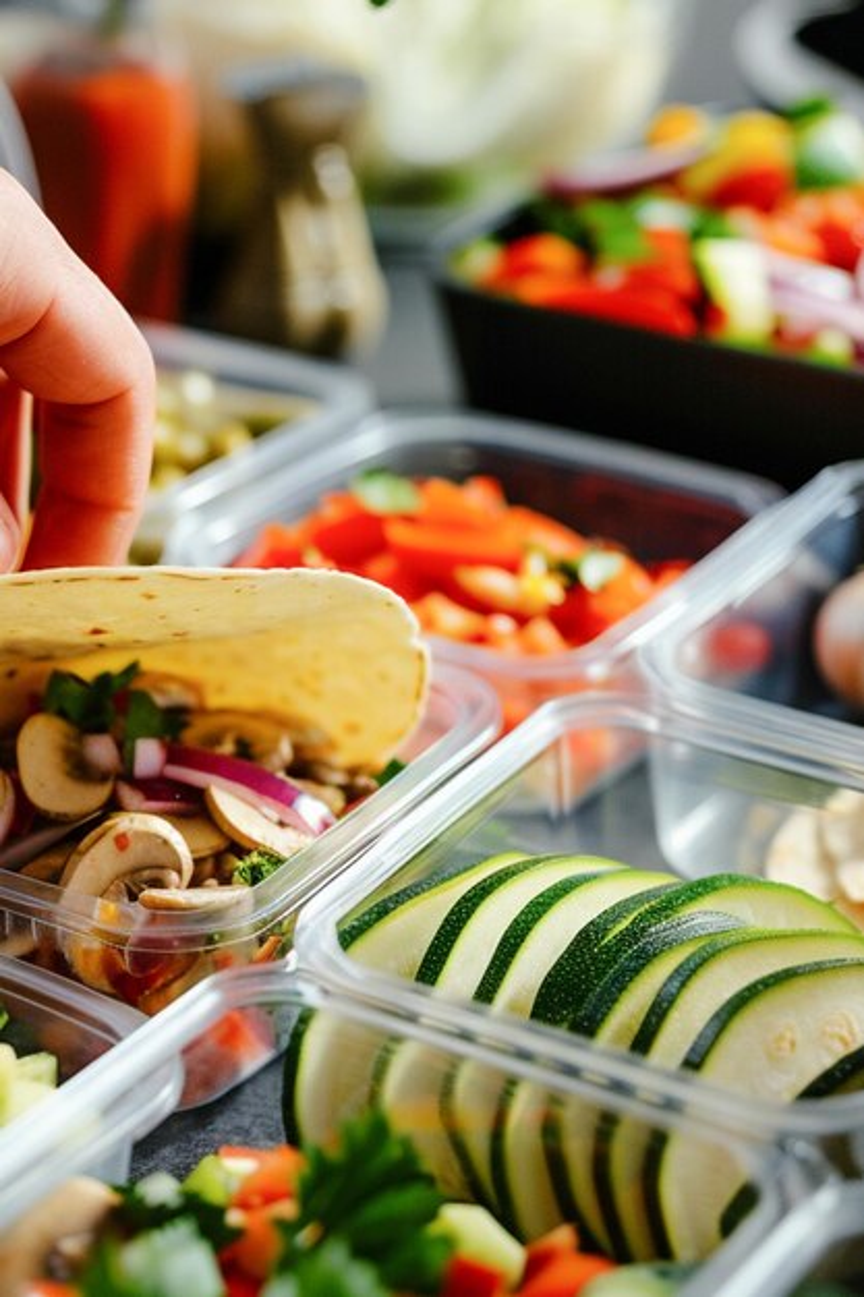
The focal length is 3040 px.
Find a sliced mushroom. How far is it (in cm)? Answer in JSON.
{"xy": [121, 879], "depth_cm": 63.5}
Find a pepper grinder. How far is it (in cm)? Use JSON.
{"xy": [303, 216], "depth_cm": 96.7}
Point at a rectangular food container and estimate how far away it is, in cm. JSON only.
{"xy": [527, 477], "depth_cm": 86.6}
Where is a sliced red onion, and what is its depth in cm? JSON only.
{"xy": [249, 786], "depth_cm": 65.9}
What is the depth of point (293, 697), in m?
0.686
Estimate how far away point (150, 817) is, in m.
0.638
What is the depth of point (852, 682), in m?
0.772
